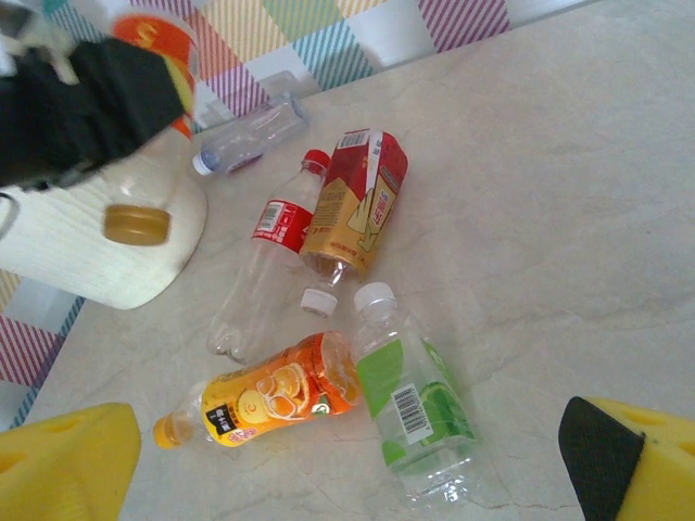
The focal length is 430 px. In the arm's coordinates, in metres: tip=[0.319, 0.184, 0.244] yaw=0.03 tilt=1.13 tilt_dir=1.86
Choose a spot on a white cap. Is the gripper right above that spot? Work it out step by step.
White cap: at (375, 292)
Going straight down, the gripper lands at: (534, 506)
Offset right in the image ≈ -0.077 m
Offset up in the image ≈ 0.152 m
Image right, in the arm's axes = (cos(yaw), sin(yaw)) = (cos(0.03), sin(0.03)) = (1.000, 0.030)
Image up, in the arm's axes = (-sin(yaw), cos(yaw)) = (-0.030, 1.000)
Move = offset right × image right + offset up × image up = -0.077 × (1.000, 0.030) + 0.152 × (-0.030, 1.000) = (-0.082, 0.150) m
New position = tip + move = (0.319, 0.184) + (-0.082, 0.150) = (0.237, 0.334) m
Distance to move = √((-0.082)² + 0.150²) = 0.171 m
Lined up (within 0.02 m)? 0.171 ≥ 0.02, so no
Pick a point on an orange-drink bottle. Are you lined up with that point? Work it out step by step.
Orange-drink bottle: at (307, 382)
Going straight down, the gripper lands at: (534, 506)
Offset right in the image ≈ -0.129 m
Offset up in the image ≈ 0.083 m
Image right, in the arm's axes = (cos(yaw), sin(yaw)) = (cos(0.03), sin(0.03)) = (1.000, 0.030)
Image up, in the arm's axes = (-sin(yaw), cos(yaw)) = (-0.030, 1.000)
Move = offset right × image right + offset up × image up = -0.129 × (1.000, 0.030) + 0.083 × (-0.030, 1.000) = (-0.131, 0.079) m
New position = tip + move = (0.319, 0.184) + (-0.131, 0.079) = (0.188, 0.263) m
Distance to move = √((-0.131)² + 0.079²) = 0.153 m
Lined up (within 0.02 m)? 0.153 ≥ 0.02, so no
